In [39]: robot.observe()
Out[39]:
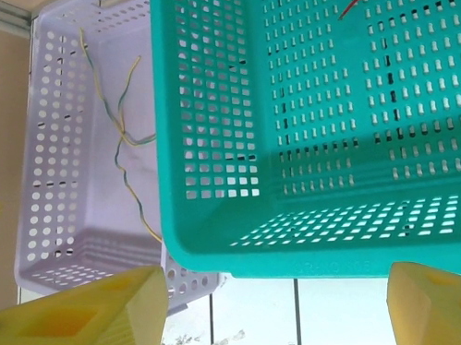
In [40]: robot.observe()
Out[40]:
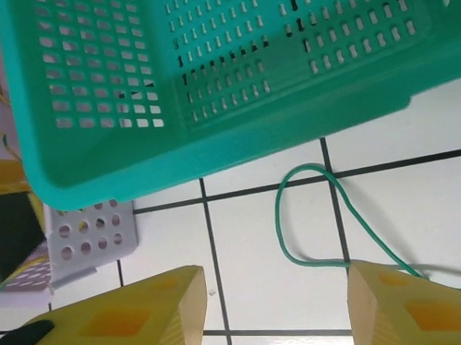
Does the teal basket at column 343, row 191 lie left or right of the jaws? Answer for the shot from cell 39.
Right.
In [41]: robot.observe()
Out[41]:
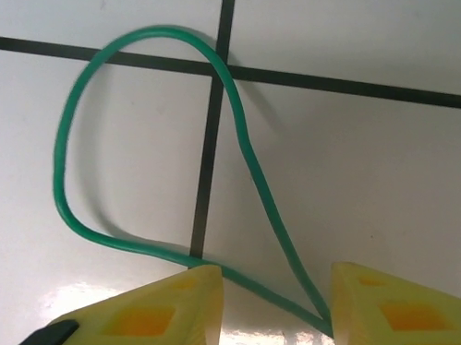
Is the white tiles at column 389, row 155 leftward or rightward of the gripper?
It's right for the white tiles at column 389, row 155.
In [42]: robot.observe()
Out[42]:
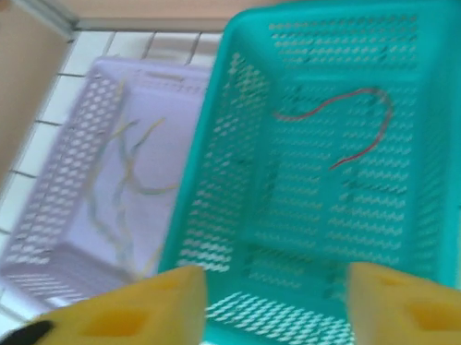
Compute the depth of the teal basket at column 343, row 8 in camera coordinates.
Depth: 0.382m.
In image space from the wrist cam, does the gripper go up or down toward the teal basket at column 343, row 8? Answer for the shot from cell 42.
Up in the wrist-cam view.
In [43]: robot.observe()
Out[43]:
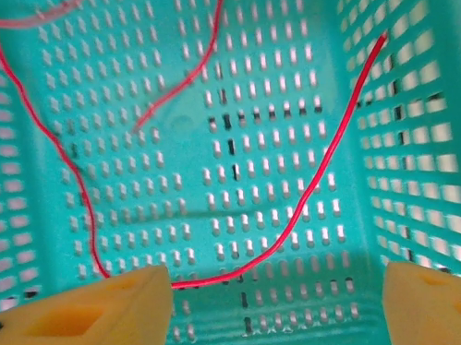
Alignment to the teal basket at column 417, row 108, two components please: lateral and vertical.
Adjust 0.053m right and 0.025m up.
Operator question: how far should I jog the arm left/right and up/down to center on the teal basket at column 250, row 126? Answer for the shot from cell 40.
Just 0.009m left and 0.016m up.
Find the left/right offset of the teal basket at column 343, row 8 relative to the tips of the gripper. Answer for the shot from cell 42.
For the teal basket at column 343, row 8: 0.075m right.
